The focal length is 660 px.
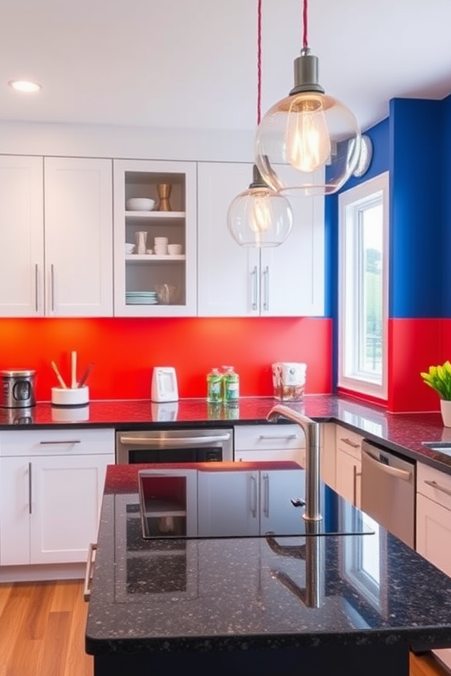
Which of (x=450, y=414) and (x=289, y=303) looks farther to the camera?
(x=289, y=303)

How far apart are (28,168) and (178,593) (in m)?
3.09

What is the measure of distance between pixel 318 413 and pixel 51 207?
1.90m

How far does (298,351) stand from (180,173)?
138cm

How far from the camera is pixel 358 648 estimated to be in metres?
1.21

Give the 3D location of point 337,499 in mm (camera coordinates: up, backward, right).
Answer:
(-462, -1883, 317)

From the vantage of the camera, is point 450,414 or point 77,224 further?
point 77,224

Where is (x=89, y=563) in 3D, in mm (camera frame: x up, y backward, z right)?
(-544, -1547, -326)

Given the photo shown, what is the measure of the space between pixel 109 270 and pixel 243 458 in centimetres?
133

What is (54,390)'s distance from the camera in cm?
373

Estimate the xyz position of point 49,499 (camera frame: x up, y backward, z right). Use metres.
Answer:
(-0.85, -3.40, -0.93)

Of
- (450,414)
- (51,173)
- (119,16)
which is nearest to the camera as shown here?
(119,16)

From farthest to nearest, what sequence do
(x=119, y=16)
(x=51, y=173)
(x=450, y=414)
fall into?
1. (x=51, y=173)
2. (x=450, y=414)
3. (x=119, y=16)

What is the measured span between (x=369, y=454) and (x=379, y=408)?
29.2 inches

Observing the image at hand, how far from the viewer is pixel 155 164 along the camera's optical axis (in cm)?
391

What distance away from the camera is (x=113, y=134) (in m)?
3.85

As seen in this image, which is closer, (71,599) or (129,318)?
(71,599)

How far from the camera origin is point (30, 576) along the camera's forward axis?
3.51 meters

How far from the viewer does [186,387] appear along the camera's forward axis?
426cm

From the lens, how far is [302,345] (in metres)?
4.42

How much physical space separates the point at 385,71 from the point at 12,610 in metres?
3.11

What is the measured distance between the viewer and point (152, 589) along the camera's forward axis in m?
1.22

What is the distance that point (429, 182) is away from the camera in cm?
359
